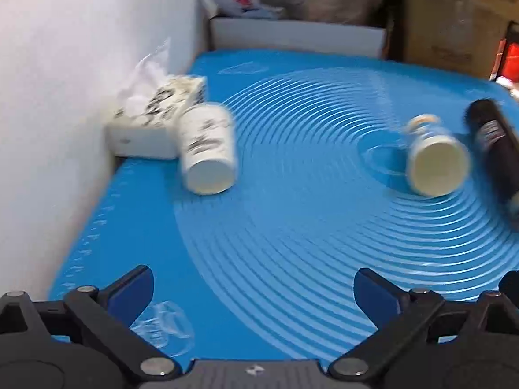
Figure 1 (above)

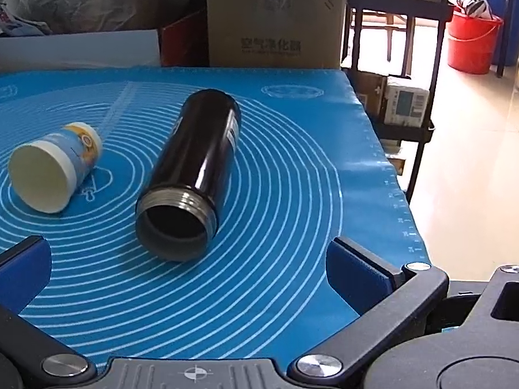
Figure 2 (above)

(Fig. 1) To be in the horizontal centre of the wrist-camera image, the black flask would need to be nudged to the left.
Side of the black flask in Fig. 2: left.
